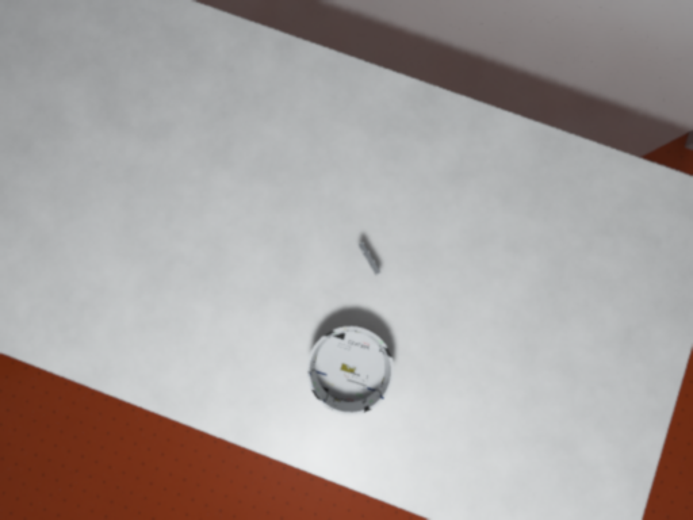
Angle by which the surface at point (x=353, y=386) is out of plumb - 90°
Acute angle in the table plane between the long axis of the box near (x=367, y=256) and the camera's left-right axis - 60°
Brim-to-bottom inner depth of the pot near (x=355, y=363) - 2.0 in
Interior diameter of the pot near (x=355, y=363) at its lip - 4.7 in
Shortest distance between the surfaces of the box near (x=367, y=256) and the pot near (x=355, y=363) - 3.4 in
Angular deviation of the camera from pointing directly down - 6°
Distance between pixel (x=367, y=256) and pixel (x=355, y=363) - 6.7 in
